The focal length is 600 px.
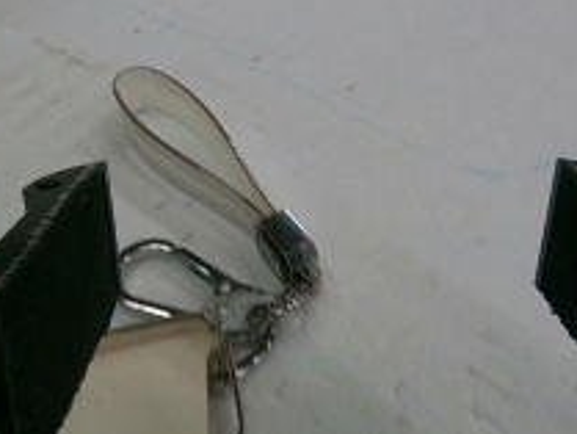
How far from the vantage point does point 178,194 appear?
179 millimetres

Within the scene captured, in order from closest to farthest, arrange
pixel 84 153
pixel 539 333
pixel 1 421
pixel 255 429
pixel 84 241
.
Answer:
1. pixel 1 421
2. pixel 84 241
3. pixel 255 429
4. pixel 539 333
5. pixel 84 153

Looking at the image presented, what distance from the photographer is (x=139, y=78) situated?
20.5cm

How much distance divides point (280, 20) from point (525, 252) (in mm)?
134

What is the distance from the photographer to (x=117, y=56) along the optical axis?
221mm

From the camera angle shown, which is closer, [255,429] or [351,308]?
[255,429]

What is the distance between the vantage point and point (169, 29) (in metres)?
0.23

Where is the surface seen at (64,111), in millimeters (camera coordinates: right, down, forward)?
(-75, -35, 199)

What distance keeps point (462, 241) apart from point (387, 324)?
37mm

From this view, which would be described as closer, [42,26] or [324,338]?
[324,338]

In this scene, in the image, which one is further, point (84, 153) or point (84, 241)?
point (84, 153)

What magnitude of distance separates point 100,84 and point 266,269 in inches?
3.86

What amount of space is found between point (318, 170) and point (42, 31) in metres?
0.12

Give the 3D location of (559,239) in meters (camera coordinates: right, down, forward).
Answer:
(0.047, 0.004, 0.104)

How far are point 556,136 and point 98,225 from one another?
0.16m

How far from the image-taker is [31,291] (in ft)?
0.25

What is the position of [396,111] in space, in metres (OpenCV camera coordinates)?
(0.037, -0.036, 0.210)

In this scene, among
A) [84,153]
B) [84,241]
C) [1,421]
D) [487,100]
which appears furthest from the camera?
[487,100]

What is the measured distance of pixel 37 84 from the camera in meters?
0.21

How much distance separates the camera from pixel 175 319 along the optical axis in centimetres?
13.4

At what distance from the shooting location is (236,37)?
9.19 inches

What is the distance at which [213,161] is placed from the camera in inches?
7.07

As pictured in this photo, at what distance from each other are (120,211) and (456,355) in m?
0.10
